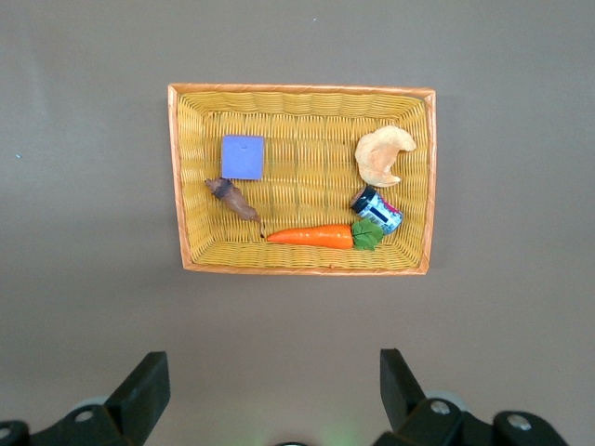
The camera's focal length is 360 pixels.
(1) How long is the small blue can at <368, 204> in reality?
Solution: I'd put the small blue can at <368, 204> at 8.4 cm.
(2) In this picture, how far from the camera is the small blue can at <368, 204>?
Solution: It's about 56.8 cm away.
(3) Please work out how wide the purple cube at <243, 157> is.
Solution: 6.1 cm
(4) Let me know whether the small blue can at <368, 204> exceeds 4.9 cm in width. Write 1 for yes and 0 for no.
Solution: 0
(5) Planning a pinch grasp: is the yellow basket at <312, 125> narrower than the 63 cm finger gap? Write 1 for yes and 0 for no.
Solution: 1
